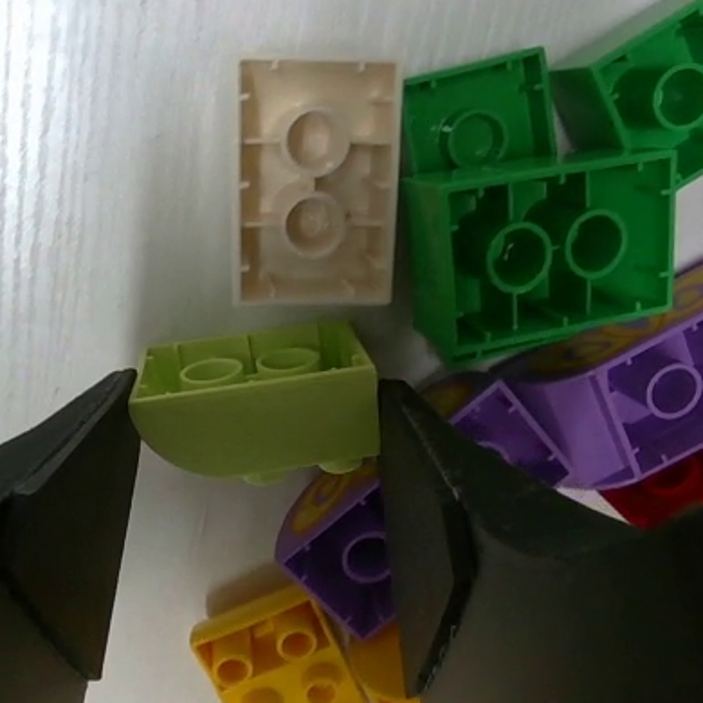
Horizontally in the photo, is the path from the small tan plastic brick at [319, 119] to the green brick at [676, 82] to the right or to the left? right
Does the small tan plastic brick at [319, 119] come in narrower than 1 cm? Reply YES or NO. NO
